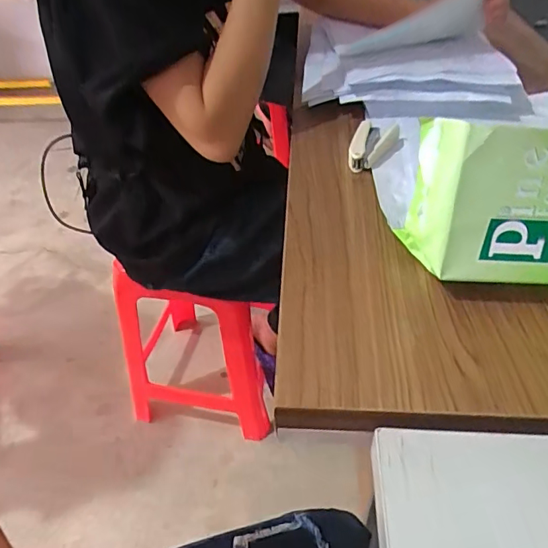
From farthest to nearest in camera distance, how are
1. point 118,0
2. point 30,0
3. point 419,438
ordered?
point 30,0, point 118,0, point 419,438

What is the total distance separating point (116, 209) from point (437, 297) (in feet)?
1.773

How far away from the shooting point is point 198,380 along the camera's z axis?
129.3cm

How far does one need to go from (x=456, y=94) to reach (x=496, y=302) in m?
0.365

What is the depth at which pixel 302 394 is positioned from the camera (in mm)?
336

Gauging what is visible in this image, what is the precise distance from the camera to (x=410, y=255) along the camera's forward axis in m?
0.444

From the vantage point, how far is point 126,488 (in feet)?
3.436

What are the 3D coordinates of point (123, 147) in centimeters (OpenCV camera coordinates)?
(-19.5, -16.4, 65.1)

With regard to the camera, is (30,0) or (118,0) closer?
(118,0)

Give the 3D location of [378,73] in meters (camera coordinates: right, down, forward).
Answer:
(0.135, -0.260, 0.653)

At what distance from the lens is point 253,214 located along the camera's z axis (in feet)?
2.385

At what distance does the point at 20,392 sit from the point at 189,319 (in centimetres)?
46.9

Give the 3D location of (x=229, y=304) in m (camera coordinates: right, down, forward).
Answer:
(-0.088, 0.061, 0.988)

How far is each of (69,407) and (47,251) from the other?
70.8 centimetres

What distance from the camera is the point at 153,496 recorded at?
101.4 cm

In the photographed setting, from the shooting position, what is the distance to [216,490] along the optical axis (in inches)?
40.13

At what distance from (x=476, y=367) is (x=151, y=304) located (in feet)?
3.730

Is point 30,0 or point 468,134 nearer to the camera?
point 468,134

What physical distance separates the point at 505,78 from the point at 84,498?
1092 millimetres

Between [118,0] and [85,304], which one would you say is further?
[85,304]

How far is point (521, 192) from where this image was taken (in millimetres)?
349

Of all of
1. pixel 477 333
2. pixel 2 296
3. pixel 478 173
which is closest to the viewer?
pixel 478 173

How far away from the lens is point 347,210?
50.9cm
